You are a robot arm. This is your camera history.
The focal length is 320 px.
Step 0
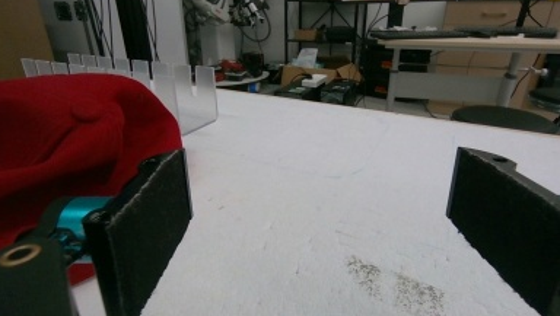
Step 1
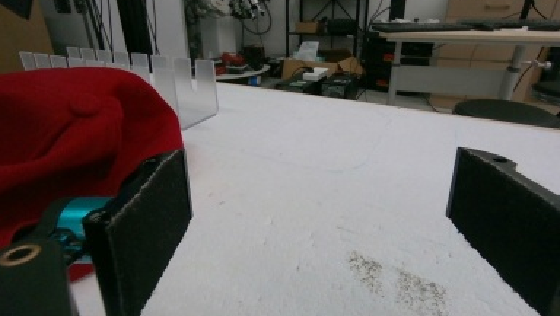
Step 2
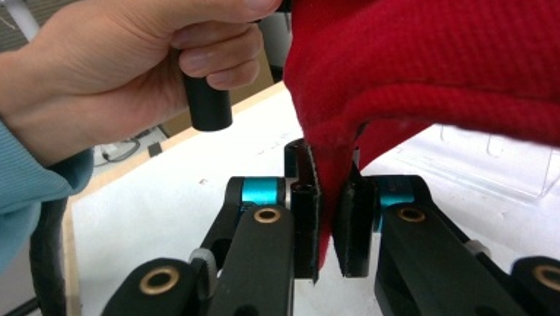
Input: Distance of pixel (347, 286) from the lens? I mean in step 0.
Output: about 16 cm
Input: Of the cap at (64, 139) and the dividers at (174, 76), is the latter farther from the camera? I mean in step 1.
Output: yes
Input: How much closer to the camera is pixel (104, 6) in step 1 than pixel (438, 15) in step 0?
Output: 102 cm
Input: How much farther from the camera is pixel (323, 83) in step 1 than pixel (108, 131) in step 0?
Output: 153 cm
